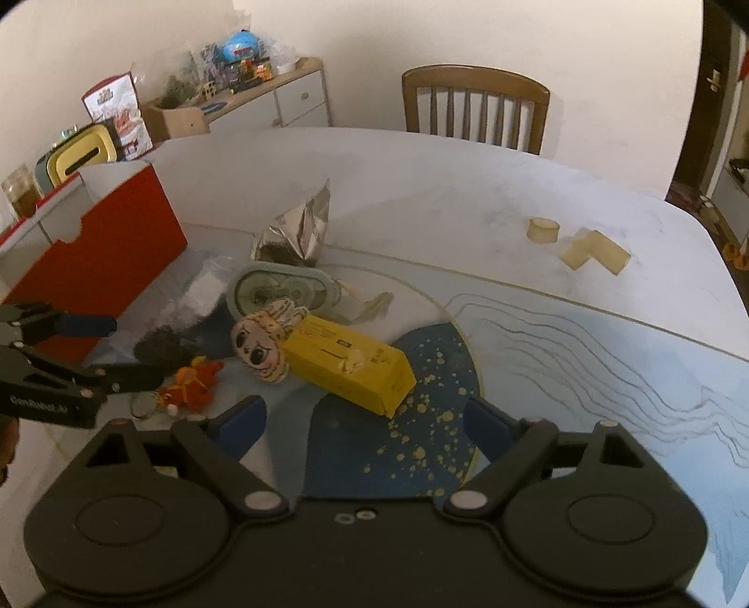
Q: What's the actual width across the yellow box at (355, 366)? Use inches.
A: about 1.6 inches
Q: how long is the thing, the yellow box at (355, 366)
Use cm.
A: about 8.1 centimetres
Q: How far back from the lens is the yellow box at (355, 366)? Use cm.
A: about 19.7 centimetres
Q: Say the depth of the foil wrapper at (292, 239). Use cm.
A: about 25.8 centimetres
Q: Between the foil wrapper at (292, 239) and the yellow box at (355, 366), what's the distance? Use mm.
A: about 118 millimetres
